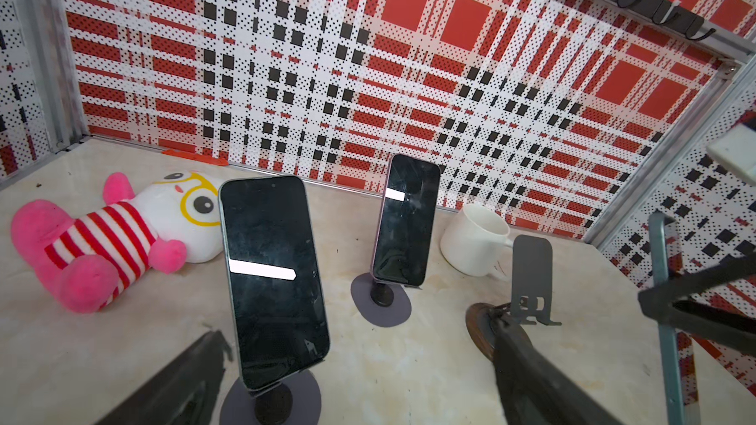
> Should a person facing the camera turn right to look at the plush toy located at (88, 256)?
yes
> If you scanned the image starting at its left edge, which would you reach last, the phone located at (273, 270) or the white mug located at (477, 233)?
the white mug
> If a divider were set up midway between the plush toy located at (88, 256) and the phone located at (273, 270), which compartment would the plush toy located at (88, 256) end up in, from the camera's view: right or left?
left
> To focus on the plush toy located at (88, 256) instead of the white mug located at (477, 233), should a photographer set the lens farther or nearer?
nearer
